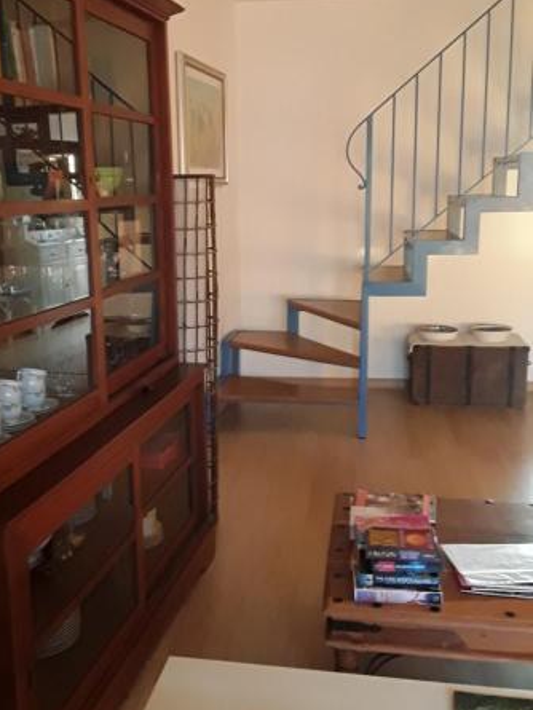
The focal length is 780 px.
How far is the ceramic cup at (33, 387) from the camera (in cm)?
195.5
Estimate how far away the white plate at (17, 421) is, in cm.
183.1
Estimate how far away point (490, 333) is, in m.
4.79
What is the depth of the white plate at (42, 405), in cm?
196.2
